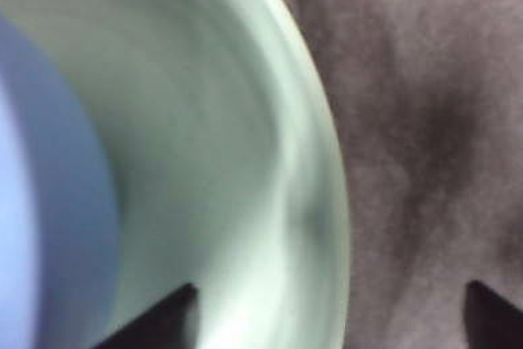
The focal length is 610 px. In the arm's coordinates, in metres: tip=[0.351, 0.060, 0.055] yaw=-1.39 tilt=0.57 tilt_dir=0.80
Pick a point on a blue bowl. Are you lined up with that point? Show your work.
Blue bowl: pixel (4, 212)
Going straight down, the gripper lands at: (340, 300)
Offset right in the image ≈ -0.105 m
Offset up in the image ≈ 0.017 m
Image right, in the arm's axes = (cos(yaw), sin(yaw)) = (cos(-1.39), sin(-1.39)) = (0.180, -0.984)
Image up, in the arm's axes = (-sin(yaw), cos(yaw)) = (0.984, 0.180)
Move = offset right × image right + offset up × image up = -0.105 × (0.180, -0.984) + 0.017 × (0.984, 0.180) = (-0.002, 0.106) m
New position = tip + move = (0.351, 0.060) + (-0.002, 0.106) = (0.349, 0.166) m
Length of the move = √((-0.002)² + 0.106²) = 0.106 m
Lined up (within 0.02 m)? 0.106 ≥ 0.02, so no
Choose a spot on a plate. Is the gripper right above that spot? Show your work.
Plate: pixel (175, 43)
Going straight down, the gripper lands at: (340, 300)
Offset right in the image ≈ -0.053 m
Offset up in the image ≈ 0.064 m
Image right, in the arm's axes = (cos(yaw), sin(yaw)) = (cos(-1.39), sin(-1.39)) = (0.180, -0.984)
Image up, in the arm's axes = (-sin(yaw), cos(yaw)) = (0.984, 0.180)
Move = offset right × image right + offset up × image up = -0.053 × (0.180, -0.984) + 0.064 × (0.984, 0.180) = (0.053, 0.064) m
New position = tip + move = (0.351, 0.060) + (0.053, 0.064) = (0.404, 0.124) m
Length of the move = √(0.053² + 0.064²) = 0.083 m
Lined up (within 0.02 m)? 0.083 ≥ 0.02, so no
